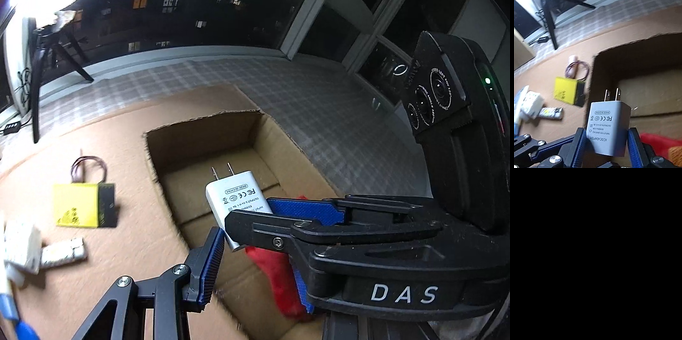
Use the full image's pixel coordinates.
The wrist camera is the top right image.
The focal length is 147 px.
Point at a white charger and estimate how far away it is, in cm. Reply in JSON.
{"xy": [608, 128], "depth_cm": 11.6}
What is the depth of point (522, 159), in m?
0.110
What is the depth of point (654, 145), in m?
0.147
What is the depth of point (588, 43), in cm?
35.4
